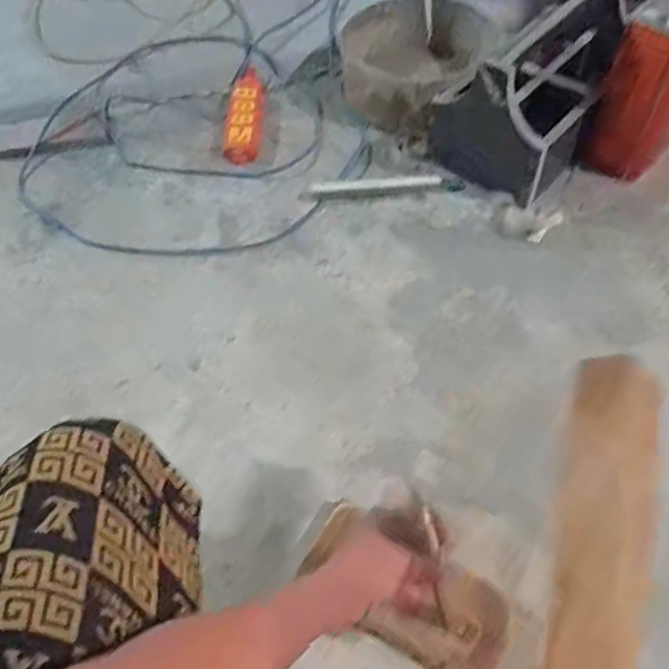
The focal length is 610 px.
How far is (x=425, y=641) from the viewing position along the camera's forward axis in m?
0.624

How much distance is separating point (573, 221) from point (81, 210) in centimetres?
80.8

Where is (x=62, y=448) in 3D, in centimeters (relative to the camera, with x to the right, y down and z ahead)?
(-18.3, 7.7, 41.2)

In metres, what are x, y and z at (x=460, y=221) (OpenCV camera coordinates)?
(0.199, -0.179, 0.961)

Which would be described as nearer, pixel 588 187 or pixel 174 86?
pixel 588 187

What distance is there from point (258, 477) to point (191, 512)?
262 millimetres

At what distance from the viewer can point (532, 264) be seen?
912 mm

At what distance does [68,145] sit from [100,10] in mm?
447

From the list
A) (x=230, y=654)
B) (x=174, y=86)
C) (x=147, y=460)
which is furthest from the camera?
(x=174, y=86)

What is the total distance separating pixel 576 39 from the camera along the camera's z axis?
1.013m

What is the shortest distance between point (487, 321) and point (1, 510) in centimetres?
64.9

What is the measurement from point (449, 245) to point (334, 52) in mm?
557

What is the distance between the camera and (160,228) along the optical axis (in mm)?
991

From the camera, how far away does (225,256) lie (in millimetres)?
951

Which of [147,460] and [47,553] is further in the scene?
[147,460]

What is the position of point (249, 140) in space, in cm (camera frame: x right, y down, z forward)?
(-15.0, -34.4, 108.2)

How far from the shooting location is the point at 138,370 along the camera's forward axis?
0.824m

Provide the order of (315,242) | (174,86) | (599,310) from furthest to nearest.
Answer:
1. (174,86)
2. (315,242)
3. (599,310)

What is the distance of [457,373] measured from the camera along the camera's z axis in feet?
2.673

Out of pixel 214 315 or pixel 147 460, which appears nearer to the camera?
pixel 147 460

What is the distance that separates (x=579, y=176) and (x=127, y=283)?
749mm

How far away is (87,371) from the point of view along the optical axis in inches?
32.83

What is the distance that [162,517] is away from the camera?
0.431 m
